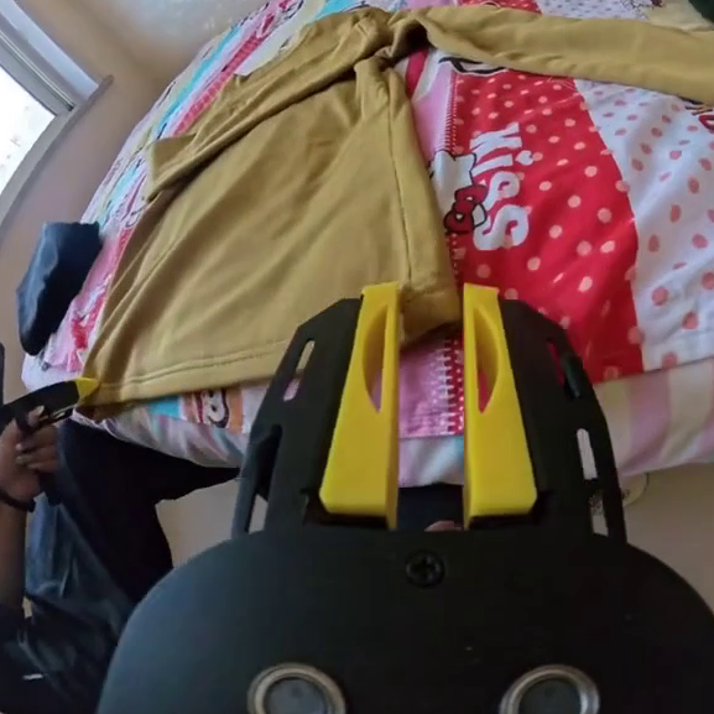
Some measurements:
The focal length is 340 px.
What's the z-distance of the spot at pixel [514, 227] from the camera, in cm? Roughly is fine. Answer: 16 cm.
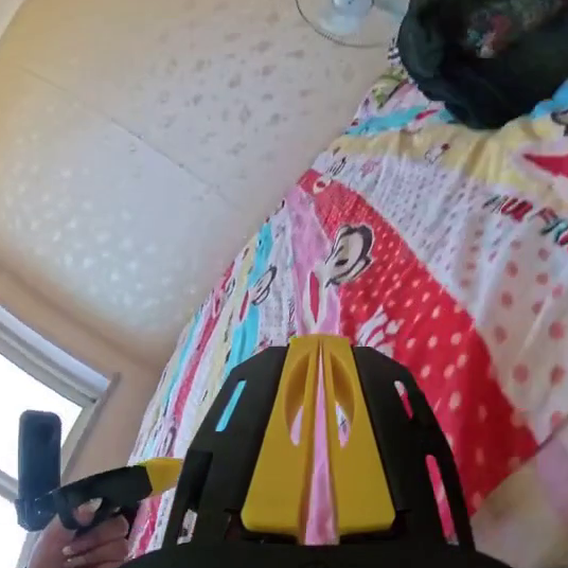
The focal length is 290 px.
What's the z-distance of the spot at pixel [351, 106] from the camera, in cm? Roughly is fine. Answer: 131 cm.
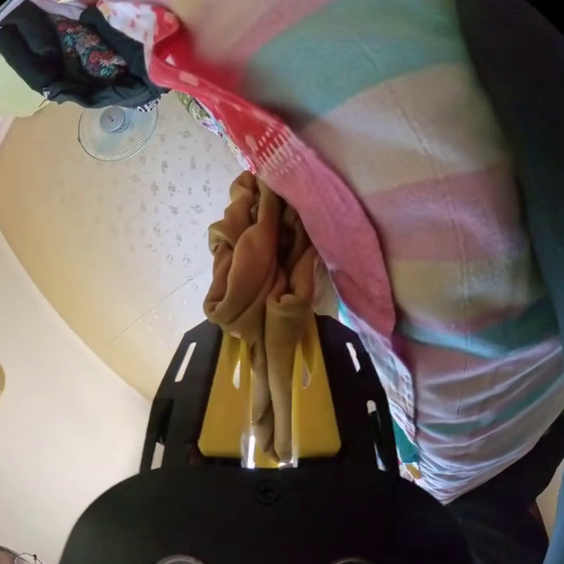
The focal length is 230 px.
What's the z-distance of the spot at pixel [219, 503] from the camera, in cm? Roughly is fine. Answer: 3 cm.
